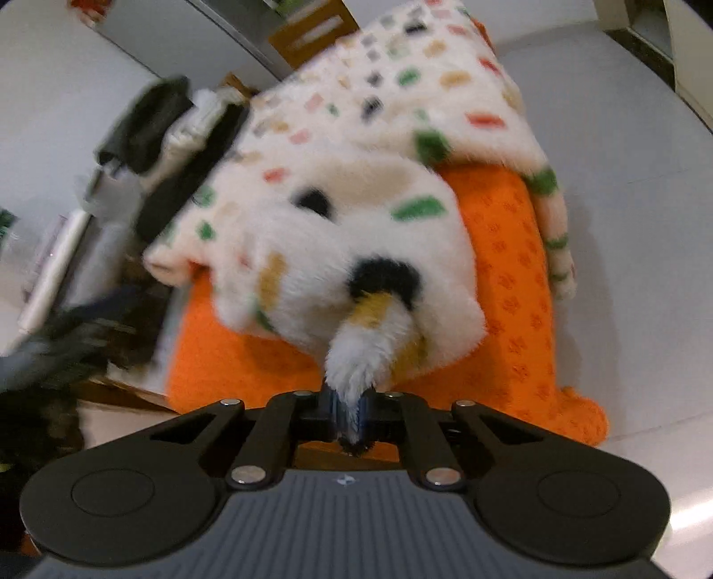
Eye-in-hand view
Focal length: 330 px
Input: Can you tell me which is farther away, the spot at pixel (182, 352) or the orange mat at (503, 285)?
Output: spot at pixel (182, 352)
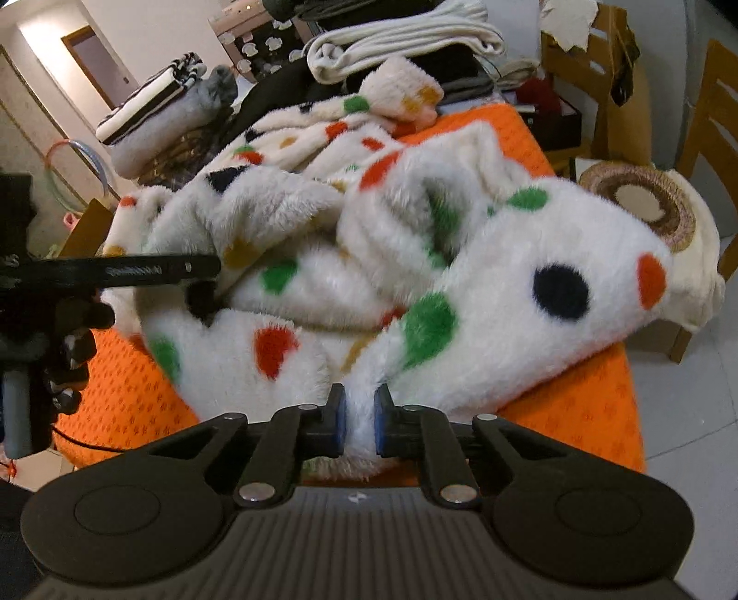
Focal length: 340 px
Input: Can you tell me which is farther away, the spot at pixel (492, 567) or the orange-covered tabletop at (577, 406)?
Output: orange-covered tabletop at (577, 406)
